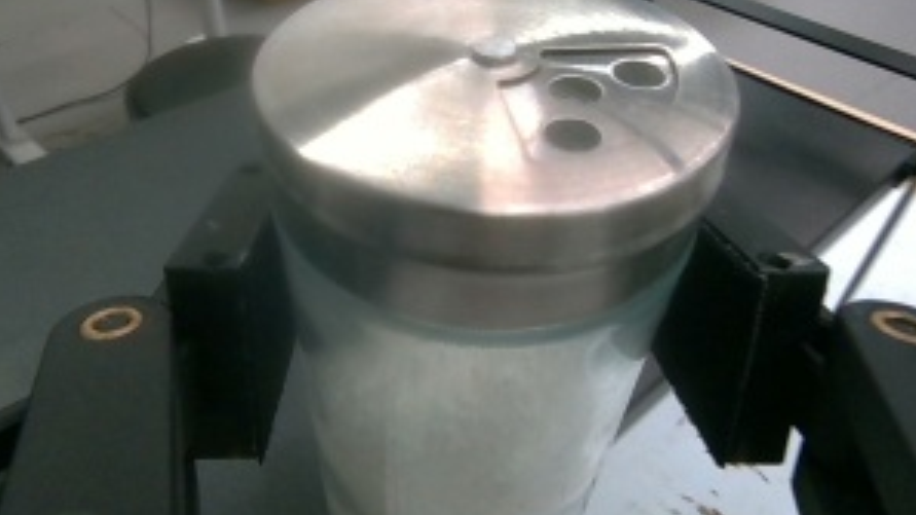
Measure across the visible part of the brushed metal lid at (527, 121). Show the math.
True size ≈ 3.8 cm
Opposite edges: (257, 99), (728, 138)
Size in pixels = sqrt((728 - 257)^2 + (138 - 99)^2) = 473 px
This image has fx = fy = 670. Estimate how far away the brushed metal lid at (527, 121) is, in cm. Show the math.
Depth = focal length * true size / size in pixels = 670 * 3.8 / 473 = 5.4 cm
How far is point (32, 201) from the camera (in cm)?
22.5
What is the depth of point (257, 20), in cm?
215.5
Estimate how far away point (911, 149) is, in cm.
24.5
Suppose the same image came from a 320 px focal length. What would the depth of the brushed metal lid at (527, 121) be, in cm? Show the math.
Depth = focal length * true size / size in pixels = 320 * 3.8 / 473 = 2.6 cm
